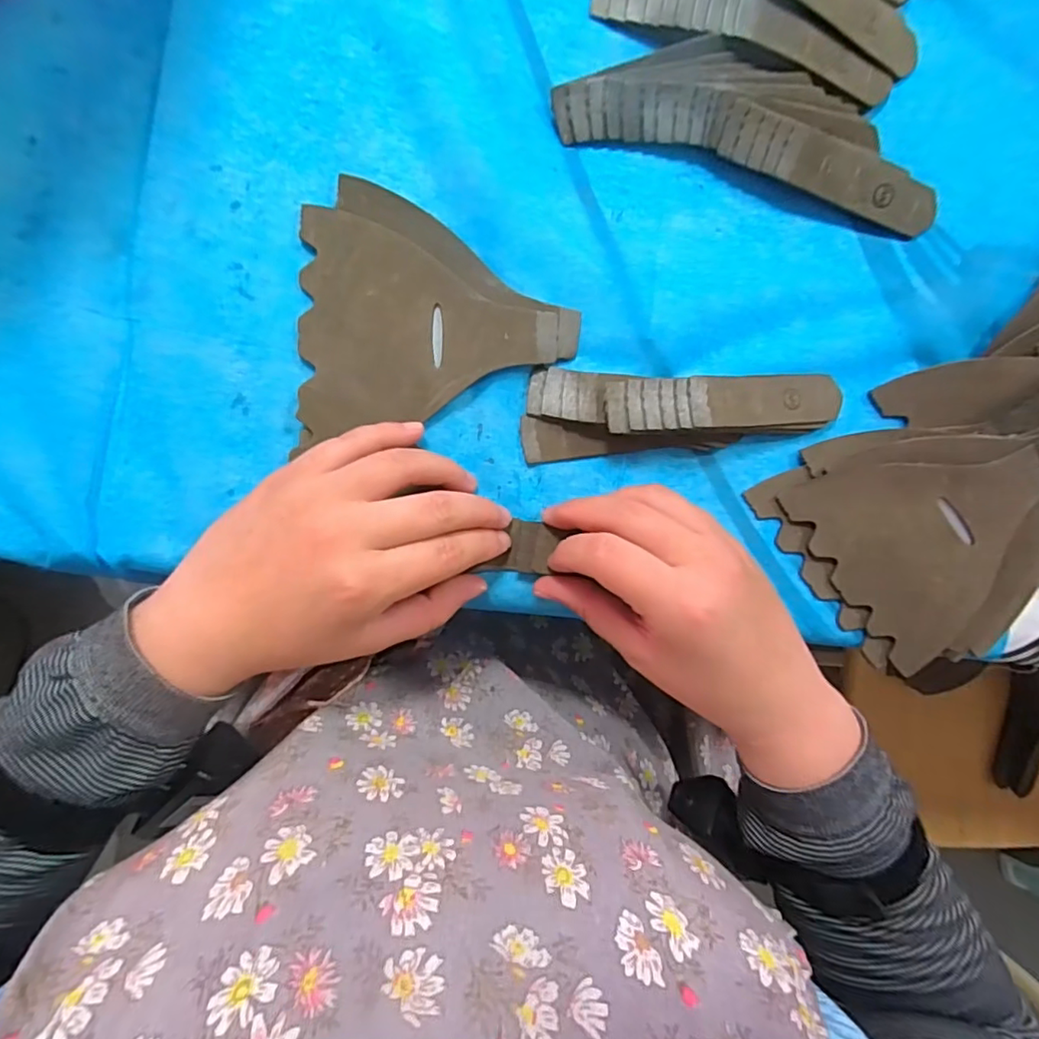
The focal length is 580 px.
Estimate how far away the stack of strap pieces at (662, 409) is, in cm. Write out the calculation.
Endpoints: (523, 415), (838, 415)
True span ≈ 16.1 cm
Span in the image = 838 − 523 = 315 px
Distance = focal length × true span / span in the image = 580 × 16.1 / 315 = 29.6 cm
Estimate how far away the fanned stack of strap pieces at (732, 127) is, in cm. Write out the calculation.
Endpoints: (551, 89), (934, 192)
True span ≈ 20.8 cm
Span in the image = √((934 − 551)² + (192 − 89)²) = 397 px
Distance = focal length × true span / span in the image = 580 × 20.8 / 397 = 30.4 cm
